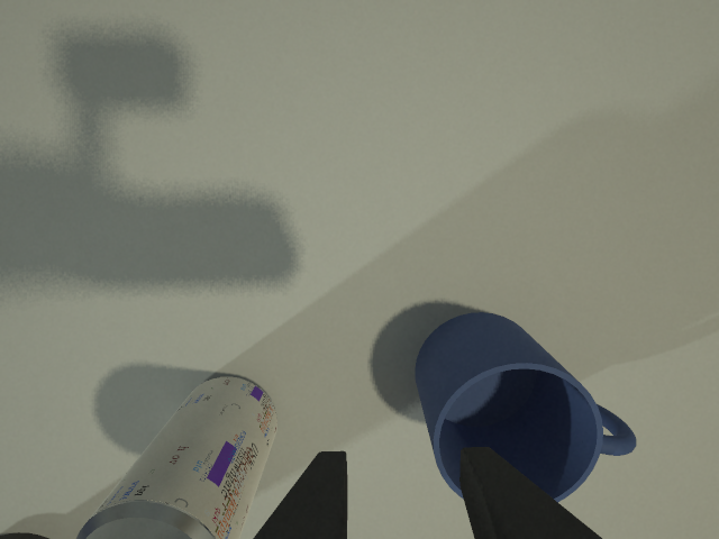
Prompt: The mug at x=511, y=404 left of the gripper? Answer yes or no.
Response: no

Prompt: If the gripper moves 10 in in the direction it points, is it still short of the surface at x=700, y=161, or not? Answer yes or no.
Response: no

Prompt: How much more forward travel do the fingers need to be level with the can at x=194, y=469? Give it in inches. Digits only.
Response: 3.1

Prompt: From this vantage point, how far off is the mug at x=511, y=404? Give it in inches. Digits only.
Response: 11.4

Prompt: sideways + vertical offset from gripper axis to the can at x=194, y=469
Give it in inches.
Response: left 3.5, down 2.5

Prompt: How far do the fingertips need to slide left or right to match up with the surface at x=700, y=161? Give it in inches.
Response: right 7.8

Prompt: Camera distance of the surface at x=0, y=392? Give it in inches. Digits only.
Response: 11.7

